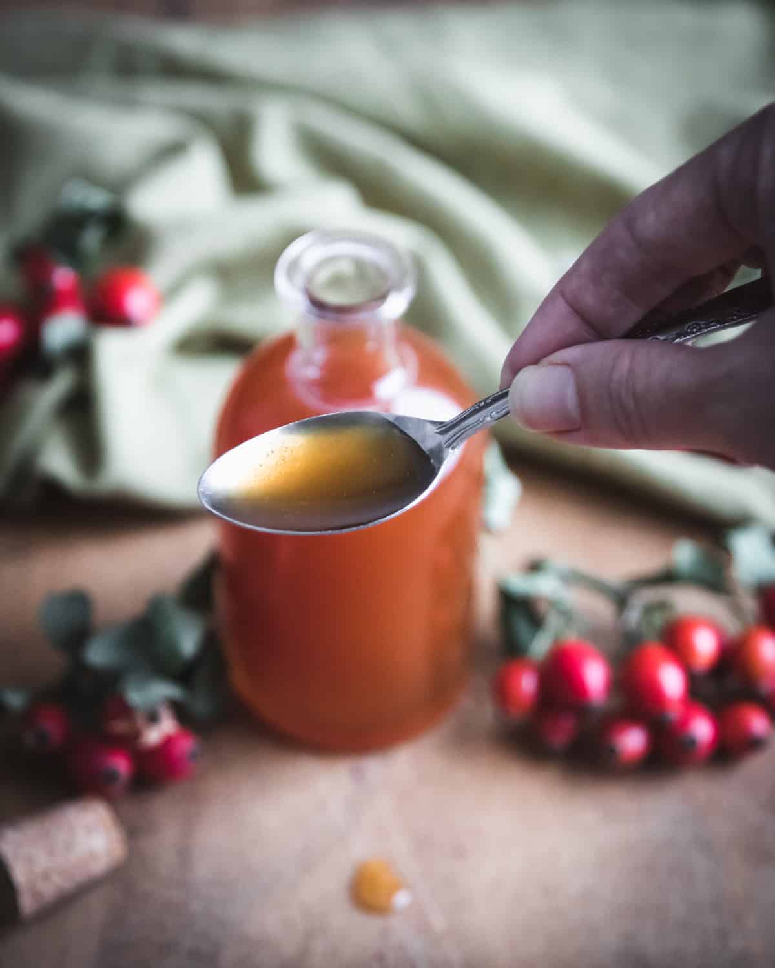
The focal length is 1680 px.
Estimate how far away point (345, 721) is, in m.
0.434
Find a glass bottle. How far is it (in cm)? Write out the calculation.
Location: (360, 584)
Opposite edges: (348, 236), (352, 747)
Apparent size = sqrt((352 - 348)^2 + (747 - 236)^2) = 511 px
True size ≈ 12.4 cm
Depth = focal length * true size / apparent size = 1680 * 12.4 / 511 = 40.8 cm
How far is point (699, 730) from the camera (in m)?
0.423
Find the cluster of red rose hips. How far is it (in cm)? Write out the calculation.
Location: (113, 745)
Opposite edges: (20, 734), (197, 755)
Apparent size = sqrt((197 - 20)^2 + (755 - 734)^2) = 178 px
True size ≈ 4.4 cm
Depth = focal length * true size / apparent size = 1680 * 4.4 / 178 = 41.5 cm
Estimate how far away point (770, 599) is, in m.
0.451
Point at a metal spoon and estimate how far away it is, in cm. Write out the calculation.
Location: (399, 445)
Opposite edges: (217, 515), (767, 298)
Apparent size = sqrt((767 - 217)^2 + (515 - 298)^2) = 591 px
True size ≈ 12.4 cm
Depth = focal length * true size / apparent size = 1680 * 12.4 / 591 = 35.2 cm
